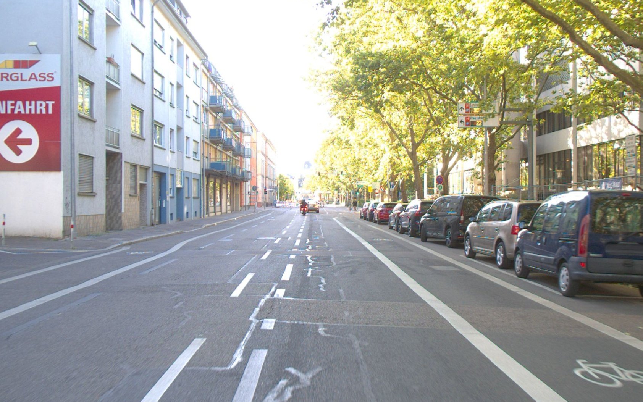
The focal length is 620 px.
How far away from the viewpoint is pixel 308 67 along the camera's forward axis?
52.4m

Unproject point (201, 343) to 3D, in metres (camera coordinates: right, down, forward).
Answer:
(-1.25, 1.42, 6.44)

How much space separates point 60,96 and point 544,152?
151 feet

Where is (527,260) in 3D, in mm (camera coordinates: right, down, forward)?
(4317, 1184, 12901)

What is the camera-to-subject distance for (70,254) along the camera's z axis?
17.7 metres

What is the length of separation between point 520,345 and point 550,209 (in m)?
5.80

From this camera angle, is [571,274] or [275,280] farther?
[275,280]

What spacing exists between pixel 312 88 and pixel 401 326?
49.3 metres

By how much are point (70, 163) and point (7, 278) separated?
11.1m

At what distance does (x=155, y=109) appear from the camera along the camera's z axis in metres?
35.4

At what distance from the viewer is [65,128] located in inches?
880

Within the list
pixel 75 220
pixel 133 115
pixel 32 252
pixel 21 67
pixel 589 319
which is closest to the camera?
pixel 589 319

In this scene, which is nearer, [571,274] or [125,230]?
[571,274]

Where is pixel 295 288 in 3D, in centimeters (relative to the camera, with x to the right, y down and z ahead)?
(-43, 140, 1037)

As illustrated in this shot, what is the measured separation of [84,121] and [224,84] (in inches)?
1572

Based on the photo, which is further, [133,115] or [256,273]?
[133,115]

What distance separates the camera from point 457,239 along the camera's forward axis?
2135 cm

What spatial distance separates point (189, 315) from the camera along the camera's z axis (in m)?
7.98

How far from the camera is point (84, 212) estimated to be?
24.2 metres

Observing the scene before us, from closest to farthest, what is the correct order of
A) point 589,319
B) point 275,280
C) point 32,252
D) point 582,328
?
point 582,328
point 589,319
point 275,280
point 32,252

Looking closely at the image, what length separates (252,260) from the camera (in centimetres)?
1487

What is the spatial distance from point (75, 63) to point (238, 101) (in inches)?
2102

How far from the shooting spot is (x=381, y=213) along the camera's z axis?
4157 centimetres
